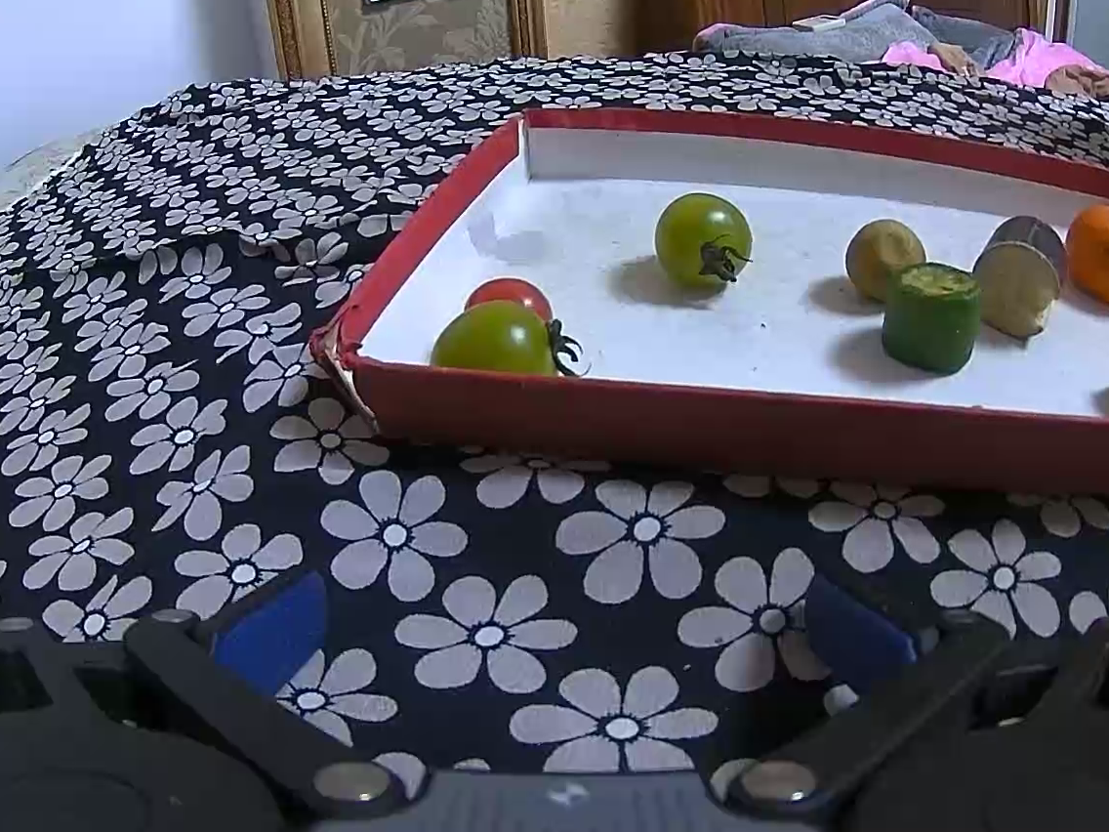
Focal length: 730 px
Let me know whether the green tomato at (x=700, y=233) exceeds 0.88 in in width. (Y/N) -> Y
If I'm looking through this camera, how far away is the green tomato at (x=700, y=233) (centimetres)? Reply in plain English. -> In camera coordinates, the green tomato at (x=700, y=233) has a depth of 23.9 cm.
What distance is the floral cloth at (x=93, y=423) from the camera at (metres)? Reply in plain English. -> The floral cloth at (x=93, y=423) appears at a camera distance of 0.216 m.
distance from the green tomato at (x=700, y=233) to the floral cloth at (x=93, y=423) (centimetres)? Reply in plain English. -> The floral cloth at (x=93, y=423) lies at a distance from the green tomato at (x=700, y=233) of about 22.2 cm.
